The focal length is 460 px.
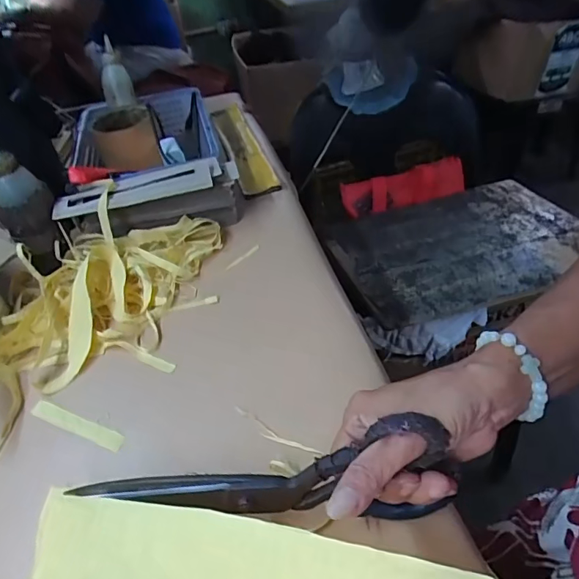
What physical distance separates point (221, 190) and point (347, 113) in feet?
1.567

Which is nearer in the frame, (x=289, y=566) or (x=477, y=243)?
(x=289, y=566)

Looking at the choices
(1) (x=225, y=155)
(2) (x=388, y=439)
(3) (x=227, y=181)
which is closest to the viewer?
(2) (x=388, y=439)

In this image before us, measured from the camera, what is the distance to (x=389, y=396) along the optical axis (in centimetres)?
26.2

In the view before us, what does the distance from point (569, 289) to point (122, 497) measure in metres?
0.299

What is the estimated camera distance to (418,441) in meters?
0.237

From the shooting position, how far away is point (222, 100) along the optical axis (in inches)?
32.31

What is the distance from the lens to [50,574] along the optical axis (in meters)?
0.265

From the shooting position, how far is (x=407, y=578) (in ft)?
0.748

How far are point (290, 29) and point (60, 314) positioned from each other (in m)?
1.509

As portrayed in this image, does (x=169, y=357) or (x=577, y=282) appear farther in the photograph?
(x=169, y=357)

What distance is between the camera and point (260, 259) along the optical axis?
474mm

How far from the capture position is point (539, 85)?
62.42 inches

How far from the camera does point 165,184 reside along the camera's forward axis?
1.527 ft

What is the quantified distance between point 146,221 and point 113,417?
222mm

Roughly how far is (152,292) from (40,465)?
0.168 m

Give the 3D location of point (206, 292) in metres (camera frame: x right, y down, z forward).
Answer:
(-0.080, 0.002, 0.442)

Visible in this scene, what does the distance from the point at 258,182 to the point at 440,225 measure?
0.332m

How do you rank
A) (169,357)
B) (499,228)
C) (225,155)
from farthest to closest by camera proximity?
(499,228)
(225,155)
(169,357)

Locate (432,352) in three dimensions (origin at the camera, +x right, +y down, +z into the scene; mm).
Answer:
(198, 87, 633)

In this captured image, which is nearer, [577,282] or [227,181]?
[577,282]

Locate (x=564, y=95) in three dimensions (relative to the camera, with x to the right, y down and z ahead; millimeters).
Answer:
(980, -690, 1634)

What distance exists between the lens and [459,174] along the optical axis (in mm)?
822
